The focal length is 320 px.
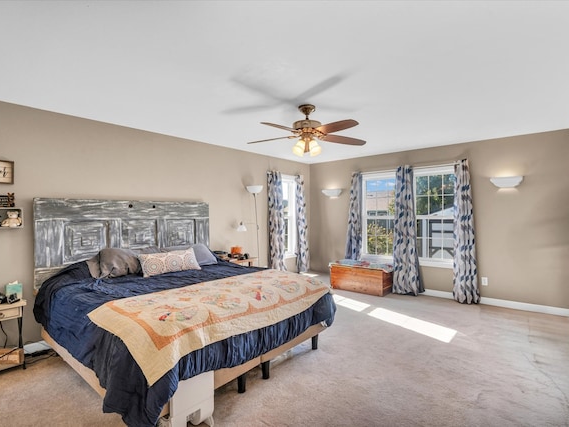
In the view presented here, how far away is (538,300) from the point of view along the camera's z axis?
14.6 feet

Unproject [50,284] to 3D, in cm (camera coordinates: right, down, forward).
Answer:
(-227, 69, 316)

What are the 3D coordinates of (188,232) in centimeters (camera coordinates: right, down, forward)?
(-138, 27, 464)

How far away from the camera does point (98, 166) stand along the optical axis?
152 inches

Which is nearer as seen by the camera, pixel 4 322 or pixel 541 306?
pixel 4 322

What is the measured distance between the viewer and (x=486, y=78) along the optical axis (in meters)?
2.64

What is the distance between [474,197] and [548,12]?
3.59 meters

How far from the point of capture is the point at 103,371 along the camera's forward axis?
80.1 inches

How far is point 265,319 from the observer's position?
2626 millimetres

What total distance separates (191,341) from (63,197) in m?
2.55

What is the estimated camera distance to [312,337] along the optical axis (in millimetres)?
3305

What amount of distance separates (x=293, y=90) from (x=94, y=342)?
8.12ft

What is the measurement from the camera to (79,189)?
370 cm

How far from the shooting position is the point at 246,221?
5.65 metres

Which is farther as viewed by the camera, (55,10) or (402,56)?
(402,56)

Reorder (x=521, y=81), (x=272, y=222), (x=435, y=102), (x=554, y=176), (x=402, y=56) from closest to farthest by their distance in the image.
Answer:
(x=402, y=56) → (x=521, y=81) → (x=435, y=102) → (x=554, y=176) → (x=272, y=222)

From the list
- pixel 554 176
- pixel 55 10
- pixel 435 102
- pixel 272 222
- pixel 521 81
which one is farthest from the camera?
pixel 272 222

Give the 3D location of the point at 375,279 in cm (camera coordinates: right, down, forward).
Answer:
(153, 111, 539)

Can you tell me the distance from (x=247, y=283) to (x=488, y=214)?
3.91 m

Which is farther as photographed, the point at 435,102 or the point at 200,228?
the point at 200,228

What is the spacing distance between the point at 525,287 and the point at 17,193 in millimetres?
6377

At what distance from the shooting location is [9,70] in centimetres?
253

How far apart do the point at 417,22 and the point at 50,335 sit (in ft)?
12.6
